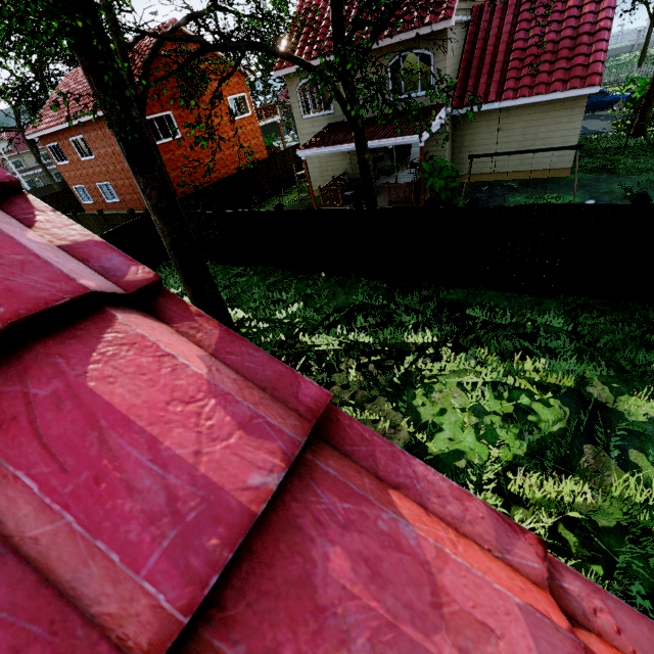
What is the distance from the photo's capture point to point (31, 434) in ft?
1.55

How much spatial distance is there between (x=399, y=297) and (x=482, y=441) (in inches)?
196

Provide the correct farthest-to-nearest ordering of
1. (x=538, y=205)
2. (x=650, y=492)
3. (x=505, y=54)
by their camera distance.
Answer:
(x=505, y=54) → (x=538, y=205) → (x=650, y=492)

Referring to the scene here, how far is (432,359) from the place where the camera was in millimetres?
7574

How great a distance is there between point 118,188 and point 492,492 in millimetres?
28466

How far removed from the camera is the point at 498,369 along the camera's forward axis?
6.78 meters

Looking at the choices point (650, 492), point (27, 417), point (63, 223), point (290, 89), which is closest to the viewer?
point (27, 417)

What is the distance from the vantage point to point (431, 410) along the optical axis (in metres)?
6.45

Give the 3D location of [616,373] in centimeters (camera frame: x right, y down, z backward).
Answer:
(559, 90, -631)

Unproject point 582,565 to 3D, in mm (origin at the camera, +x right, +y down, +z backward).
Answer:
(3309, 3084, -4227)

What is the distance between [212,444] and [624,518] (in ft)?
20.2

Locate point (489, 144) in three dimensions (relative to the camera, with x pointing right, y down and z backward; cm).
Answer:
(750, -839, -1505)

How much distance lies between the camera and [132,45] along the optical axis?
1542 cm

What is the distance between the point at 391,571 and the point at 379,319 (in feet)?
28.6

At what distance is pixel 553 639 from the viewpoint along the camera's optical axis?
1.58 feet

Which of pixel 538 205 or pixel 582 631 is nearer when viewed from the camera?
pixel 582 631

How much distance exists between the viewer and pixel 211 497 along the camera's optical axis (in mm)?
454

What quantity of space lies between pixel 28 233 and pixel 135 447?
1.98ft

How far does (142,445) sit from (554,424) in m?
6.95

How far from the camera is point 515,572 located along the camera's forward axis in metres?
0.58

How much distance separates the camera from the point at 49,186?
1537 inches

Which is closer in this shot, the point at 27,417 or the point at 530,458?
the point at 27,417

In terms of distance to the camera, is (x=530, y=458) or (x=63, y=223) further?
(x=530, y=458)
